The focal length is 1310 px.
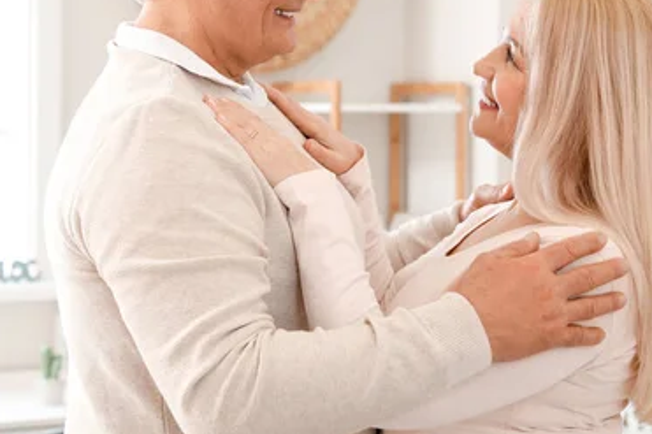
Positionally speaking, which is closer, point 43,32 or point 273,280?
point 273,280

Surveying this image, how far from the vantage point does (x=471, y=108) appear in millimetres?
3739

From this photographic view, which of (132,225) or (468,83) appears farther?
(468,83)

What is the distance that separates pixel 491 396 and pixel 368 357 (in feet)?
0.75

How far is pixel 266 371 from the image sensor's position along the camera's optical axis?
131 cm

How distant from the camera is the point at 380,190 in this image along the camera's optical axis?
166 inches

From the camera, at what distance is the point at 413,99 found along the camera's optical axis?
162 inches

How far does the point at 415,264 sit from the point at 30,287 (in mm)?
2257

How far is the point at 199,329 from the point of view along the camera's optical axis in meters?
1.31

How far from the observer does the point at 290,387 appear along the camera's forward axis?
132 centimetres

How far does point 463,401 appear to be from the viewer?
151 centimetres

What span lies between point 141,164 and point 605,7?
23.2 inches

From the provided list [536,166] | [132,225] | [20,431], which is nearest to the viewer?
[132,225]

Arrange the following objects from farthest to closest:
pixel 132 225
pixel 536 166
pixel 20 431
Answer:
1. pixel 20 431
2. pixel 536 166
3. pixel 132 225

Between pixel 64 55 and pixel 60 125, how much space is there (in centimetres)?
21

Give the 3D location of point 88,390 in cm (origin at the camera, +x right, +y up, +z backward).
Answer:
(-28, -20, -153)

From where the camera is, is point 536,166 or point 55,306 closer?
point 536,166

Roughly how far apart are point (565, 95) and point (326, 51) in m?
2.57

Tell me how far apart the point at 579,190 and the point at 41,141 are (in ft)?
7.99

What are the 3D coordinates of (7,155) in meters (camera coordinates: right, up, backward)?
(-0.94, 0.18, -3.86)

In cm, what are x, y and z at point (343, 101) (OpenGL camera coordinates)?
(6, 37, -414)

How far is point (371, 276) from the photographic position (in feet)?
5.66

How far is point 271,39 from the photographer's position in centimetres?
162
